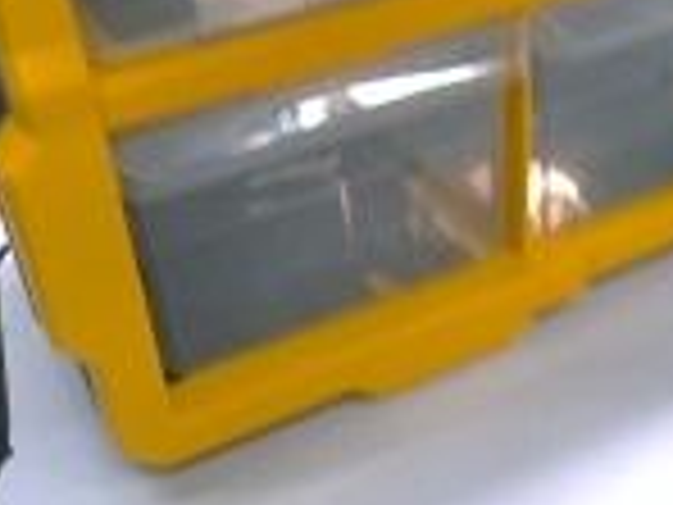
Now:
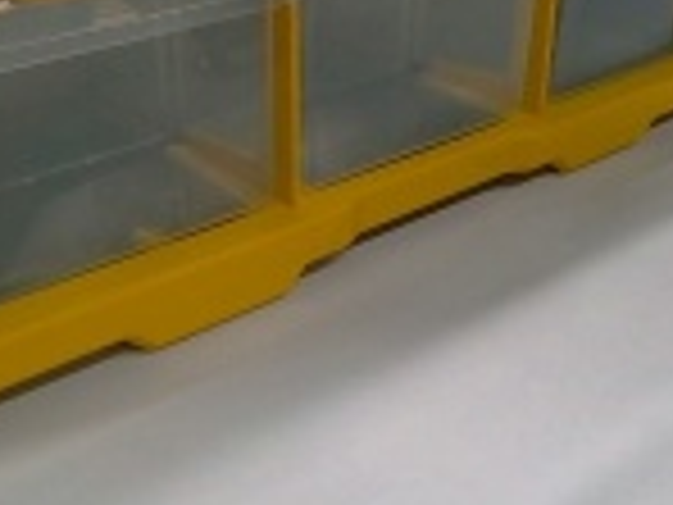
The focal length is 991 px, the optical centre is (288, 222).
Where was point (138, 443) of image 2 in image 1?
[360, 500]
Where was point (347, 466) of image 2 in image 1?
out of view
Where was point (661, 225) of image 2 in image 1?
out of view
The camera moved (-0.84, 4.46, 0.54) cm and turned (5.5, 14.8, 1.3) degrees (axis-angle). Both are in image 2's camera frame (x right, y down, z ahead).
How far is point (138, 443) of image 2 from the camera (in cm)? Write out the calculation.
Match in image 1: (360, 500)
Lens distortion: small
Without the rotation = (360, 500) rotated by (-5.5, -14.8, -1.3) degrees = (107, 612)
Shift in y = 612 - 443 = 169 px
Pixels from centre = 612 - 222 = 390 px
Depth = (focal length * move down - pixels from centre * move ahead) / shift = (991 * 4.46 - 390 * 0.54) / 169 = (4419.86 - 210.6) / 169 = 4209.26 / 169 = 24.9 cm
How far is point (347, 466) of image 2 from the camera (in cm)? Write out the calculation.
Match in image 1: out of view, so can't triangulate
Depth by eye ~ 24.0 cm
